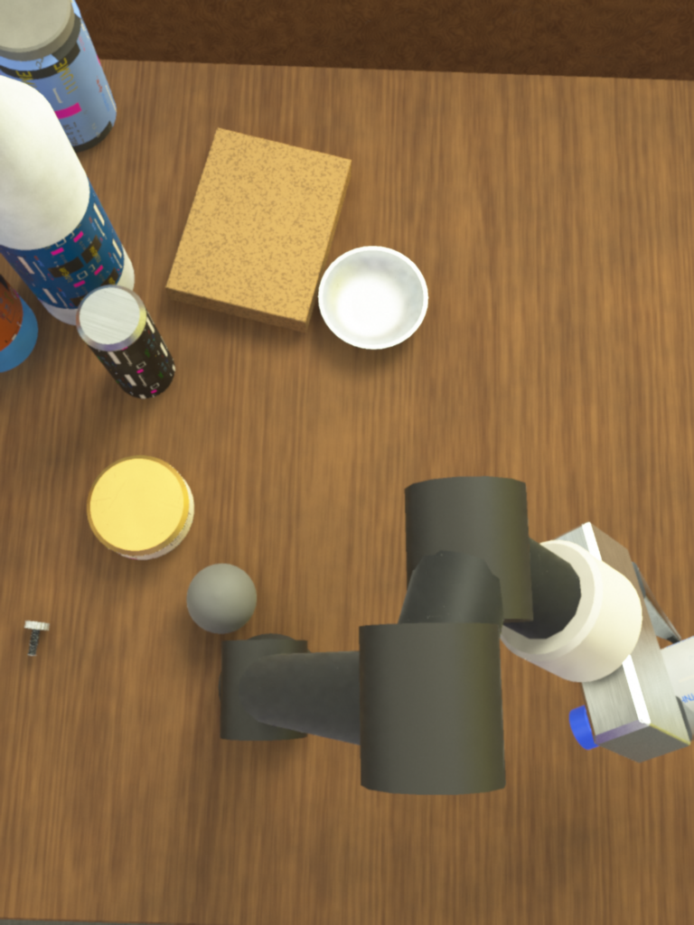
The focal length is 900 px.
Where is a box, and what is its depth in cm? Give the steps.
Position in the image: (259, 230)
Opposite edges: (234, 314), (283, 144)
Apparent span = sqrt((283 - 234)^2 + (314 - 144)^2) = 177 px
Physical span: about 16.6 cm
Distance = focal length * physical span / apparent span = 900 * 16.6 / 177 = 84.4 cm
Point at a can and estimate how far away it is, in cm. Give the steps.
Position in the image: (140, 507)
Opposite edges: (103, 470), (177, 545)
Apparent span = sqrt((177 - 103)^2 + (545 - 470)^2) = 105 px
Physical span: about 8.8 cm
Distance = focal length * physical span / apparent span = 900 * 8.8 / 105 = 75.4 cm
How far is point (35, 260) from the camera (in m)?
0.684
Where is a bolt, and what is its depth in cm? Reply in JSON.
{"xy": [35, 634], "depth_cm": 74.5}
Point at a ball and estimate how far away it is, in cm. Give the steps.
Position in the image: (221, 598)
Opposite edges: (196, 623), (246, 574)
Apparent span = sqrt((246 - 196)^2 + (623 - 574)^2) = 70 px
Physical span: about 5.5 cm
Distance = focal length * physical span / apparent span = 900 * 5.5 / 70 = 70.7 cm
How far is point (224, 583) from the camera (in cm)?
71.5
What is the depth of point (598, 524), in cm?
78.4
